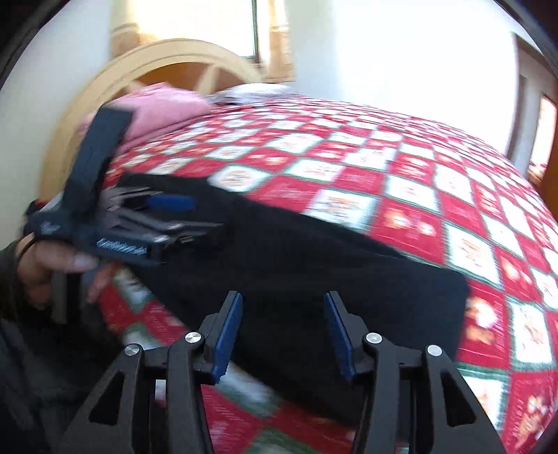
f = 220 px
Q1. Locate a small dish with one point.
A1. The camera can't see the small dish from here.

Q2. Find the depth of the pants @ (x=314, y=265).
A2. About 17.8cm

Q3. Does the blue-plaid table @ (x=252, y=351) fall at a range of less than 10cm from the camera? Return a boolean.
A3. I can't spot any blue-plaid table.

